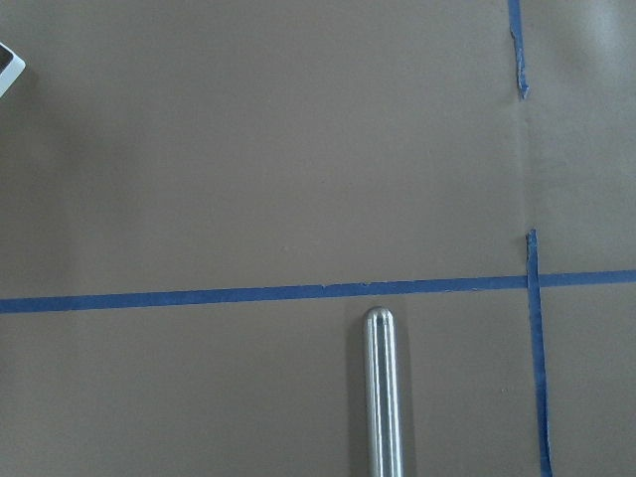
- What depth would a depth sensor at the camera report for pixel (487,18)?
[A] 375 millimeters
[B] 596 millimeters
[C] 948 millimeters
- A
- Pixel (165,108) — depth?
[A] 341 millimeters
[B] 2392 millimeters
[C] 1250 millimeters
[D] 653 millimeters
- A
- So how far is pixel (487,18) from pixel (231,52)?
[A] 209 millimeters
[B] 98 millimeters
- A
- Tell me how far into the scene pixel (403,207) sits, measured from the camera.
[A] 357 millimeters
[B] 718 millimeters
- A
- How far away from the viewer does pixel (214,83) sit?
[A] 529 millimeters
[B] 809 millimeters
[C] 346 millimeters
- C
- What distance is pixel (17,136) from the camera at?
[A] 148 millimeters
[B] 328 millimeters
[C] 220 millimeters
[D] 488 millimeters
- B
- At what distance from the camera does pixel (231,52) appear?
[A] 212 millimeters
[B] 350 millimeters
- B
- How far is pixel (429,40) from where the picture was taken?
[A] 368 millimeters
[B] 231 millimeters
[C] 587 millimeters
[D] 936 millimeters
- A
